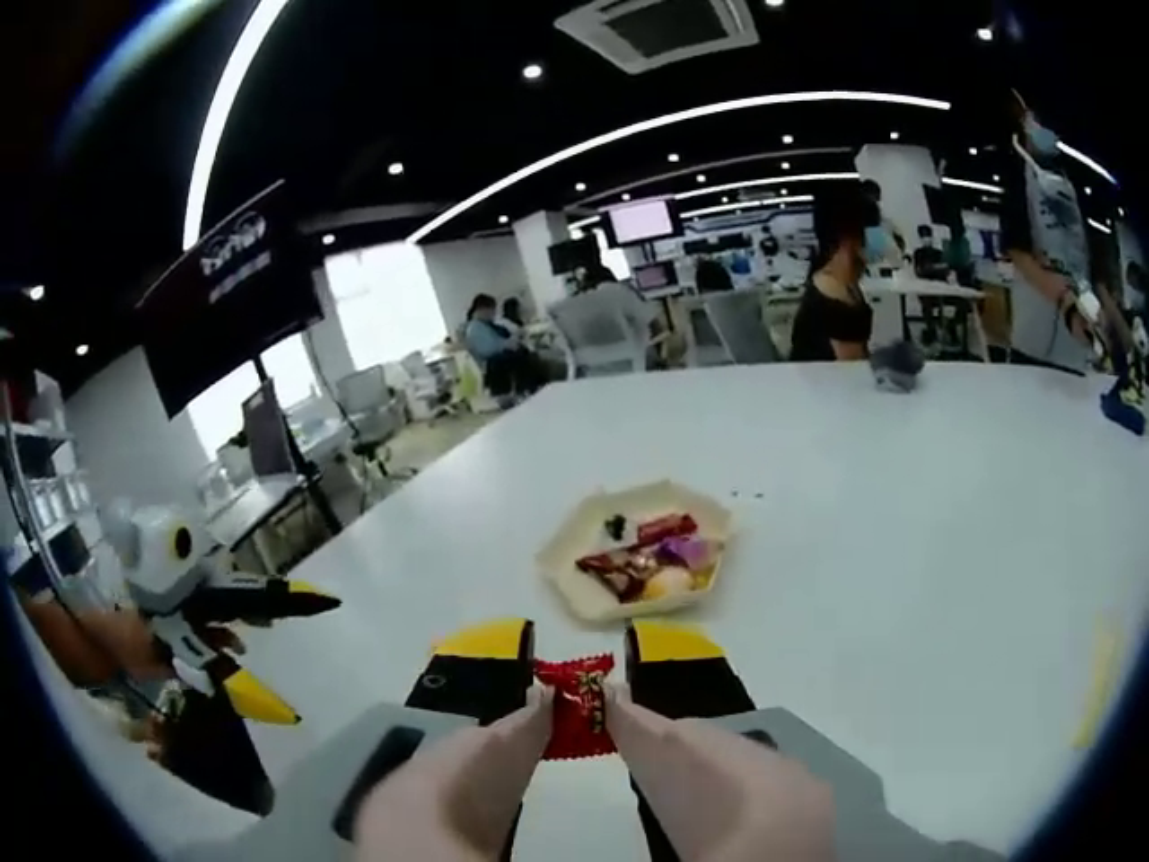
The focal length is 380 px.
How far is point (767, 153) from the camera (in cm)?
351.1
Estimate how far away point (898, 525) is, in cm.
30.4
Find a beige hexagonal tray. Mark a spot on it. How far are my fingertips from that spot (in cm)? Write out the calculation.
Where the fingertips would meet: at (612, 600), depth ≈ 12.8 cm
Beige hexagonal tray: at (580, 537), depth ≈ 45.5 cm
Forward = object depth − fingertip depth = 45.5 − 12.8 = 32.7 cm
Right of the fingertips ≈ -1.2 cm
Down from the fingertips ≈ 5.8 cm
Total distance = √(forward² + right² + down²) = √(32.7² + (-1.2)² + 5.8²) = 33.2 cm
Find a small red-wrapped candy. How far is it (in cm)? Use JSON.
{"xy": [580, 735], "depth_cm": 9.2}
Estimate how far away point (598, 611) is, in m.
0.326
